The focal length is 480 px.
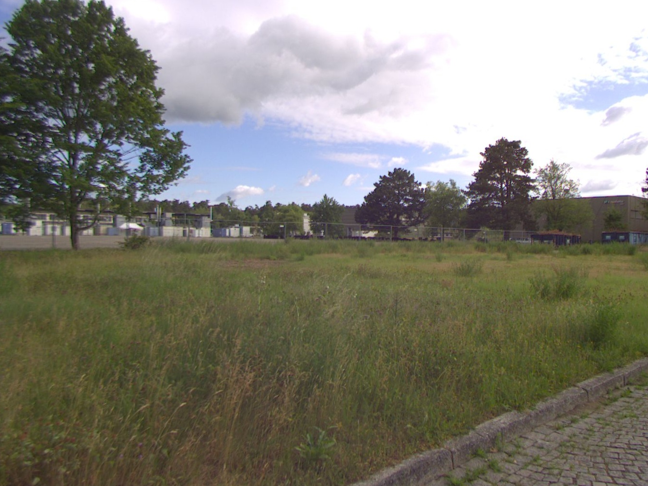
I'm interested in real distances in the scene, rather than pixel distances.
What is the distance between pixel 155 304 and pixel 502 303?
17.9 ft

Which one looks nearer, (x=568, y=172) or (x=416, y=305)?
(x=416, y=305)

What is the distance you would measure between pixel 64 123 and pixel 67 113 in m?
1.19

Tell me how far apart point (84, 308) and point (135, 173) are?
15.0 metres

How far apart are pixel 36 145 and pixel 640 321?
23.4 m

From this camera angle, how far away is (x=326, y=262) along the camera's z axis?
63.7 ft

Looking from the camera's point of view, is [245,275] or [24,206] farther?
[24,206]

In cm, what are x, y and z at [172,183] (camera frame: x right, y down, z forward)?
(-758, -287, 2444)

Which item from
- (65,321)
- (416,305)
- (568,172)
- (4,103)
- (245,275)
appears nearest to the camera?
(65,321)

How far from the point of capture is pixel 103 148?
86.7 ft

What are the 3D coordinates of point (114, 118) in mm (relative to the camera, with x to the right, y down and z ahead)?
(-9986, -5726, 23319)

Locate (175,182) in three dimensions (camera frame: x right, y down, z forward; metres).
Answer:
(-7.45, -2.95, 24.52)

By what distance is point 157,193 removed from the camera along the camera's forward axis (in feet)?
86.5

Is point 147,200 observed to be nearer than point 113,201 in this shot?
No

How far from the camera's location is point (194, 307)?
664cm

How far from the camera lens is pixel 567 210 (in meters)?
75.8

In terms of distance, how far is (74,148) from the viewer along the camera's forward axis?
68.1 feet

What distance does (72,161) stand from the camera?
22.8 m

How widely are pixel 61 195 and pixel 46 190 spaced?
1842mm

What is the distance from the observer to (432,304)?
7.46 metres

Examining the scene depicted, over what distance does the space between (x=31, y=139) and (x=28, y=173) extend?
6.47 ft

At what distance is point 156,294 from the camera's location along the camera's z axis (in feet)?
25.2

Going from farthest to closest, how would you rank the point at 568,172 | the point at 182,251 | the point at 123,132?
the point at 568,172 > the point at 182,251 > the point at 123,132
